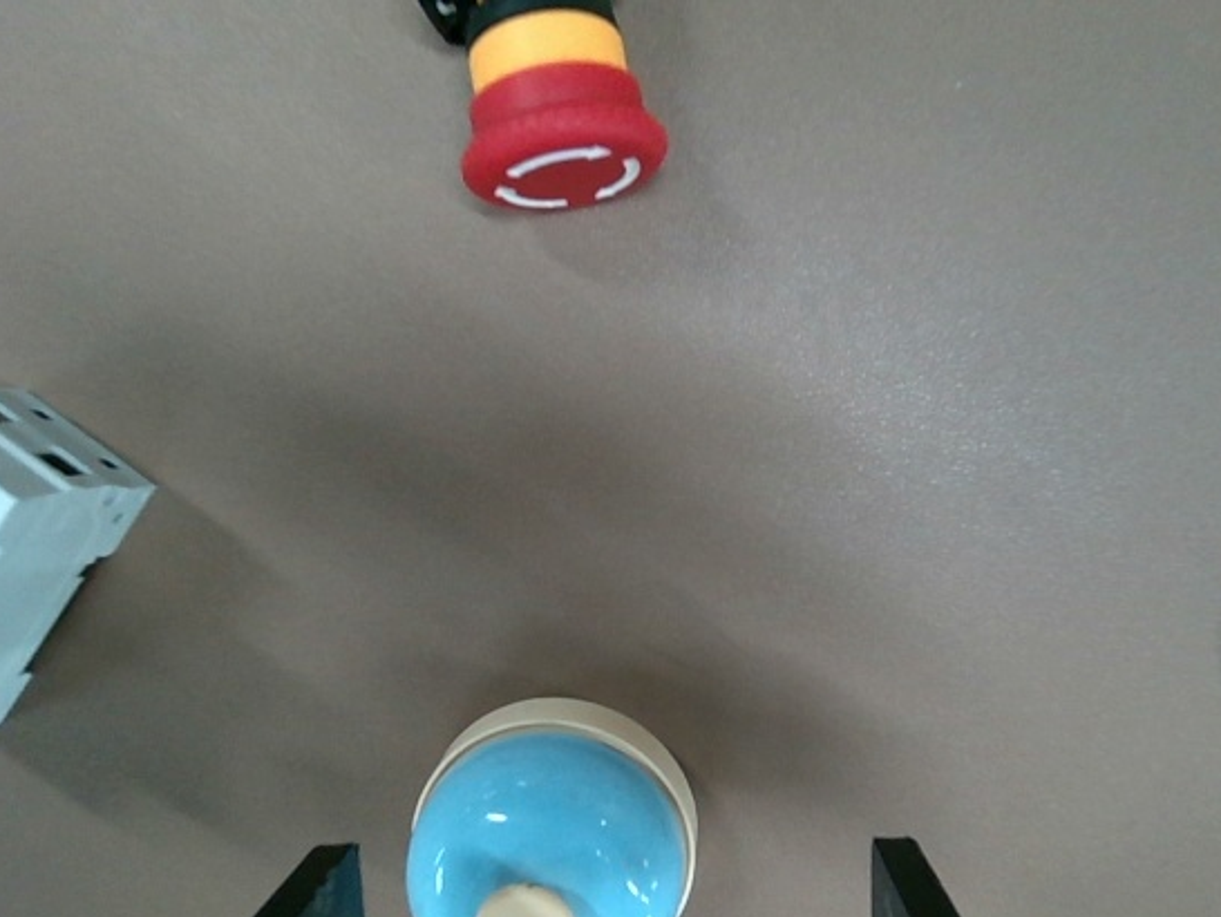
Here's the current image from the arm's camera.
required jaw opening for the red-capped pushbutton (cm) = 3.4
